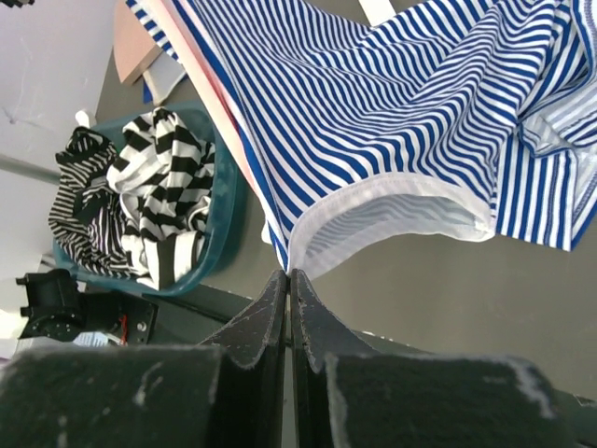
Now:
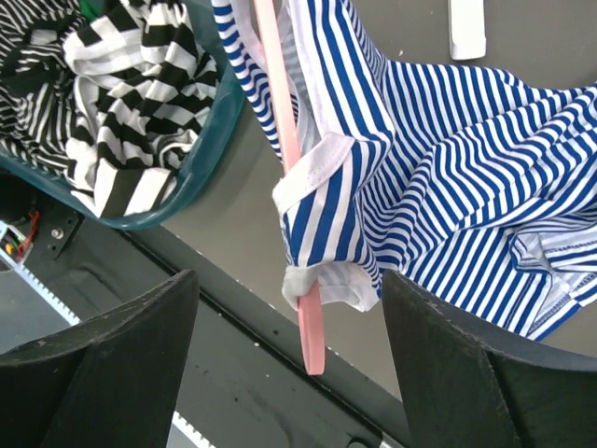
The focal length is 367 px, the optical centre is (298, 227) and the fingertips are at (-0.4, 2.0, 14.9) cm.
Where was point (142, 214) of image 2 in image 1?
[187, 274]
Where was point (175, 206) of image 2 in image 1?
[211, 259]
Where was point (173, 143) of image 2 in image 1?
[195, 210]
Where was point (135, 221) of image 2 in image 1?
[185, 282]
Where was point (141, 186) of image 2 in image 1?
[177, 249]
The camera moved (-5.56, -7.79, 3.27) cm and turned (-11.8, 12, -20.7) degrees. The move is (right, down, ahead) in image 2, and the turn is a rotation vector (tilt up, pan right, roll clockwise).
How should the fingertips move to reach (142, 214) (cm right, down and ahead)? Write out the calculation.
In image 1: (187, 274)
Lens distortion: small
Without the rotation = (187, 274) rotated by (11.8, -12, 20.7) degrees = (100, 139)
Parallax in y = 139 − 214 = -75 px
Pixels from centre = 139 − 227 = -88 px
Depth = (focal length × move down − pixels from centre × move ahead) ÷ parallax = (367 × (-7.79) − (-88) × 3.27) ÷ (-75) = (-2858.93 − (-287.76)) ÷ (-75) = -2571.17 ÷ (-75) = 34.3 cm
Right of the camera = (x − centre x) × depth ÷ focal length = (142 − 298) × 34.3 ÷ 367 = -14.6 cm
Down from the camera = (y − centre y) × depth ÷ focal length = (214 − 227) × 34.3 ÷ 367 = -1.2 cm
From the fingertips = (right, down, depth) − fingertips = (-14.6, -1.2, 34.3) − (-0.4, 2.0, 14.9) = (-14.2, -3.2, 19.4) cm
Between the fingers? no
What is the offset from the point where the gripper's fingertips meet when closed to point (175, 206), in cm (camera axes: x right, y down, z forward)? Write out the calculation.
In image 1: (211, 259)
Lens distortion: small
Without the rotation = (211, 259) rotated by (11.8, -12, 20.7) degrees = (132, 133)
Parallax in y = 133 − 206 = -73 px
Pixels from centre = 133 − 227 = -94 px
Depth = (focal length × move down − pixels from centre × move ahead) ÷ parallax = (367 × (-7.79) − (-94) × 3.27) ÷ (-73) = (-2858.93 − (-307.38)) ÷ (-73) = -2551.55 ÷ (-73) = 35.0 cm
Right of the camera = (x − centre x) × depth ÷ focal length = (175 − 298) × 35.0 ÷ 367 = -11.7 cm
Down from the camera = (y − centre y) × depth ÷ focal length = (206 − 227) × 35.0 ÷ 367 = -2.0 cm
From the fingertips = (right, down, depth) − fingertips = (-11.7, -2.0, 35.0) − (-0.4, 2.0, 14.9) = (-11.3, -4.0, 20.1) cm
Between the fingers? no
